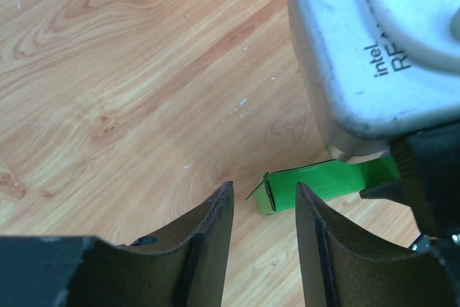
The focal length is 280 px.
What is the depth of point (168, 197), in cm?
24.3
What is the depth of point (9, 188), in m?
0.228
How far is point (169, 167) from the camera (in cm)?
24.6
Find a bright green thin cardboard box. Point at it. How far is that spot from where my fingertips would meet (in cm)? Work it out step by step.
Where the fingertips would meet: pixel (263, 188), depth ≈ 14.9 cm
Bright green thin cardboard box: pixel (335, 178), depth ≈ 17.9 cm
Forward = object depth - fingertip depth = 17.9 - 14.9 = 3.0 cm
Right of the fingertips ≈ 4.6 cm
Down from the fingertips ≈ -0.3 cm
Total distance = √(forward² + right² + down²) = √(3.0² + 4.6² + (-0.3)²) = 5.5 cm
